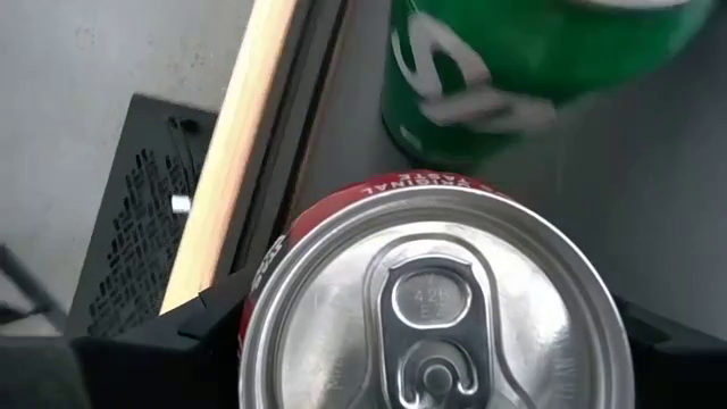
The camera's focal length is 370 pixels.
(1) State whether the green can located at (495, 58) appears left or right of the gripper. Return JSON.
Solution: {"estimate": "right"}
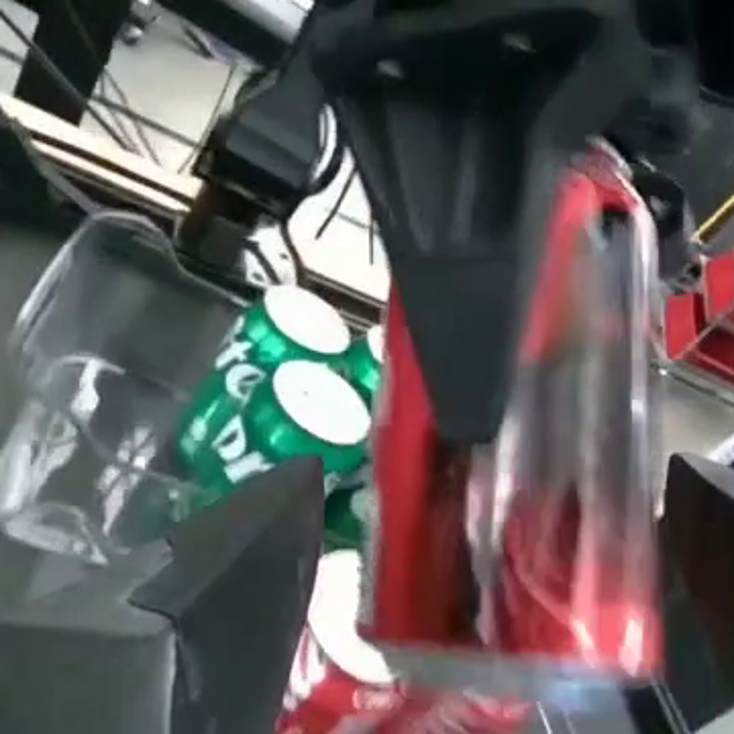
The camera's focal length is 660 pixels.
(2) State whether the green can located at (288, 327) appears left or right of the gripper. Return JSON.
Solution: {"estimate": "left"}
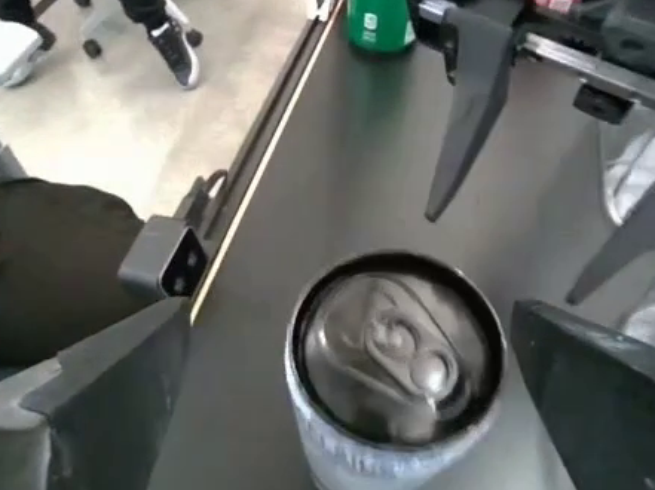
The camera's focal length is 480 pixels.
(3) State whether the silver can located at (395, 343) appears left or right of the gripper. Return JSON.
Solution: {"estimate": "right"}
